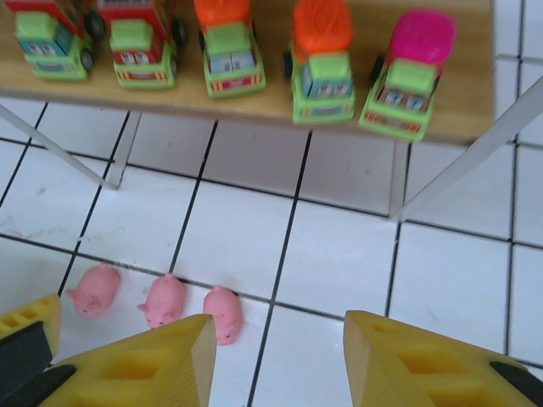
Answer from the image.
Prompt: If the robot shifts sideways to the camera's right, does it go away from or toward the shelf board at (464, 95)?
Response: toward

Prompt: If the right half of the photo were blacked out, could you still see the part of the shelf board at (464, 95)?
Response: no

